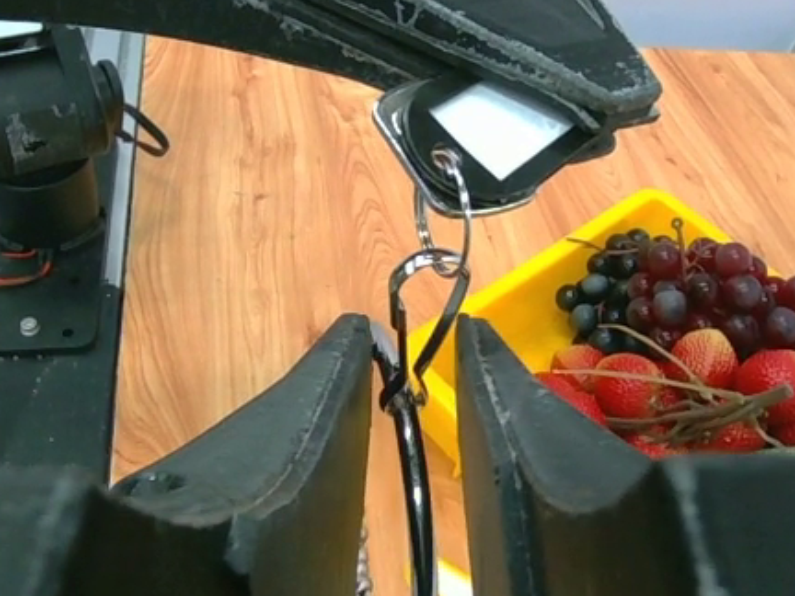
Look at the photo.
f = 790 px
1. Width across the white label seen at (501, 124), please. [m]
0.014 m, roughly.
